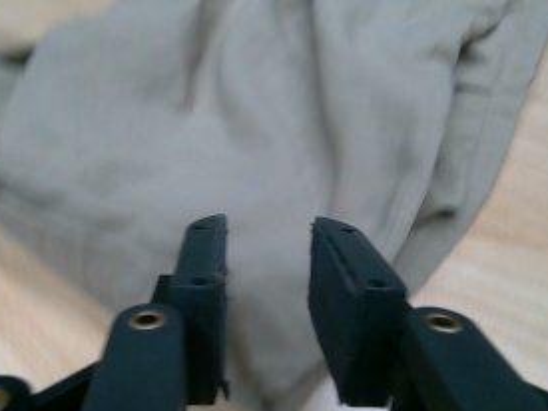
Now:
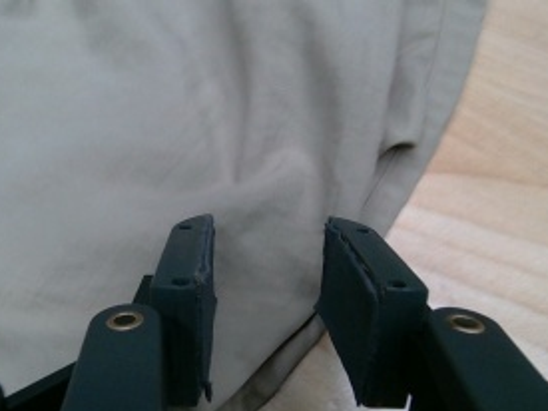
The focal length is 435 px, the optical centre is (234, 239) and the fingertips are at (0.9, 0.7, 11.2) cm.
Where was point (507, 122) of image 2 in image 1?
[532, 207]
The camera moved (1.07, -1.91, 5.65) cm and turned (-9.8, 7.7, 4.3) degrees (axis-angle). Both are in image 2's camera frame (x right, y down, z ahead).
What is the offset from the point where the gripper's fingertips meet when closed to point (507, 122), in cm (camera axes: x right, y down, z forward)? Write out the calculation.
In image 1: (532, 207)
Lens distortion: small
With the camera's turn undone = (532, 207) rotated by (9.8, -7.7, -4.3) degrees = (455, 117)
Shift in x = 455 − 507 = -52 px
Pixels from centre = 455 − 234 = 221 px
Depth = (focal length × move right − pixels from centre × move ahead) / shift = (435 × 1.07 − 221 × 5.65) / (-52) = (465.45 − 1248.65) / (-52) = -783.2 / (-52) = 15.1 cm
Right of the camera = (x − centre x) × depth / focal length = (507 − 234) × 15.1 / 435 = 9.5 cm
Down from the camera = (y − centre y) × depth / focal length = (122 − 239) × 15.1 / 435 = -4.1 cm
From the fingertips = (right, down, depth) − fingertips = (9.5, -4.1, 15.1) − (0.9, 0.7, 11.2) = (8.6, -4.8, 3.9) cm
Is that point where the fingertips would close? no
